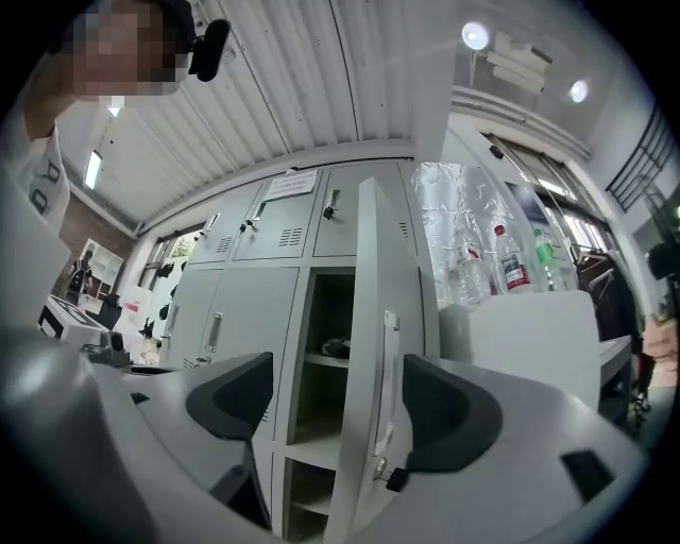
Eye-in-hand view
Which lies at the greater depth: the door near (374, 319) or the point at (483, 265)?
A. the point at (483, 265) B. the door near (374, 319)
A.
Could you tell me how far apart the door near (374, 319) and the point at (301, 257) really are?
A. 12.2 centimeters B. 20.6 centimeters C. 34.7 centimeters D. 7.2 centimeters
C.
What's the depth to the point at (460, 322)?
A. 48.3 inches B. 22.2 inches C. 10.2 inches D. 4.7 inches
C.
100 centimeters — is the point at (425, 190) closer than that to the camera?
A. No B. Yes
B.
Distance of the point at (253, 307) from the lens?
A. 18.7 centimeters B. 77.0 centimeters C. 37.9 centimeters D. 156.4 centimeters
C.
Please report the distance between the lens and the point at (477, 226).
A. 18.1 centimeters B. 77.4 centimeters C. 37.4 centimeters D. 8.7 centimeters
C.
